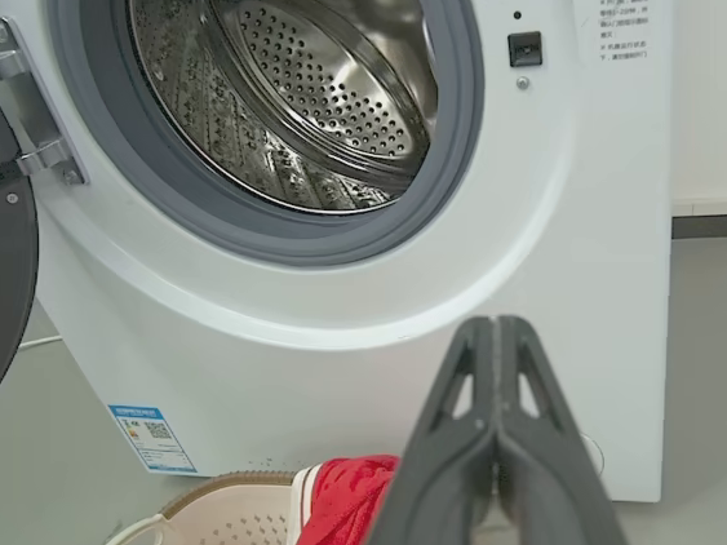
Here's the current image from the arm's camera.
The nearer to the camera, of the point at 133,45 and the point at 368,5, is the point at 133,45.
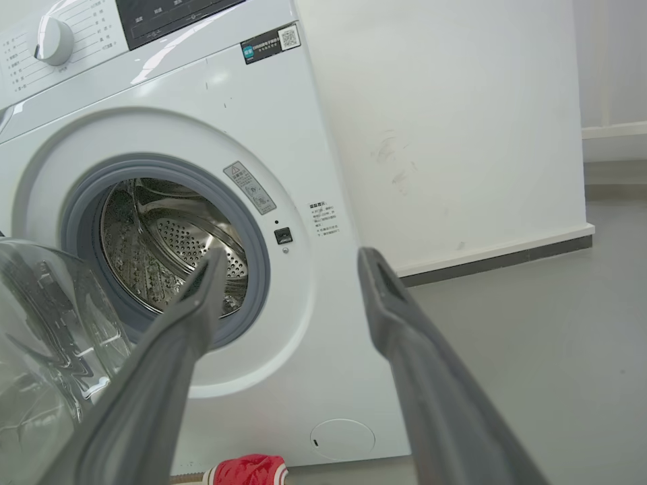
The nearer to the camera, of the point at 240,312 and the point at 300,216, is the point at 300,216.
